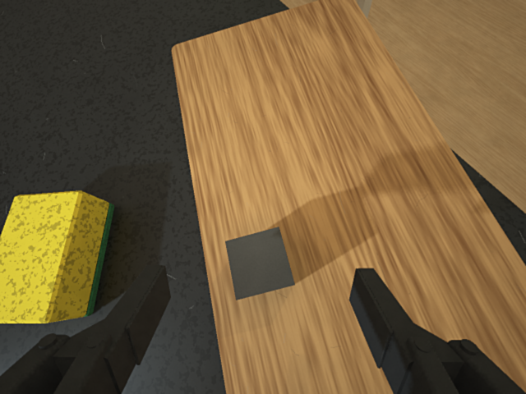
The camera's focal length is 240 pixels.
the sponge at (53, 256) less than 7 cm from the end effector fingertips Nope.
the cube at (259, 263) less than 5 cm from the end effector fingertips Yep.
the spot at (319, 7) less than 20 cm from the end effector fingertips Nope.
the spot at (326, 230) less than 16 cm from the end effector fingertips Yep.
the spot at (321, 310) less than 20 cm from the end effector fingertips Yep.
